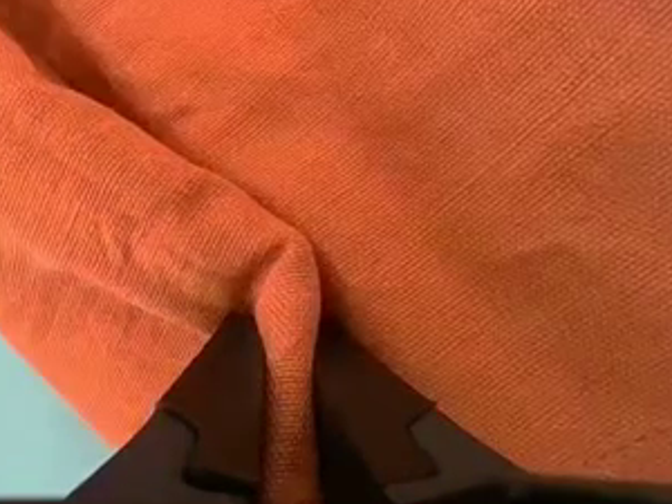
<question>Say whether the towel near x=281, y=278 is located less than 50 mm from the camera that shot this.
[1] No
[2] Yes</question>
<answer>1</answer>
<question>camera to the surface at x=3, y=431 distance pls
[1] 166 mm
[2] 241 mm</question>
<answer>1</answer>
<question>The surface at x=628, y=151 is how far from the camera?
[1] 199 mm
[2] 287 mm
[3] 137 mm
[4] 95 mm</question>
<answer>4</answer>
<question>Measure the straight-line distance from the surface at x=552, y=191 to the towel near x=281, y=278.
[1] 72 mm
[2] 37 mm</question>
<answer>2</answer>
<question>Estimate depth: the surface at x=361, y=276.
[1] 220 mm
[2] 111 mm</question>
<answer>2</answer>
